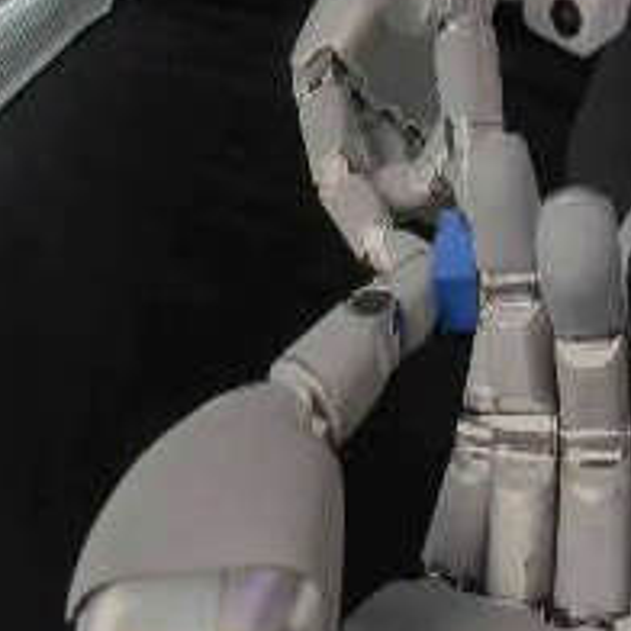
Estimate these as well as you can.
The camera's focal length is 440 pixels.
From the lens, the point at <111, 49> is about 143.7 cm away.
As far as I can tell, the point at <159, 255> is 95.5 cm from the camera.
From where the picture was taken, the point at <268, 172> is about 106.3 cm away.
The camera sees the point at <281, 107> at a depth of 118.3 cm.
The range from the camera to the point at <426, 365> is 76.5 cm.
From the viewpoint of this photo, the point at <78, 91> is 132.0 cm away.
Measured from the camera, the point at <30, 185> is 111.9 cm away.
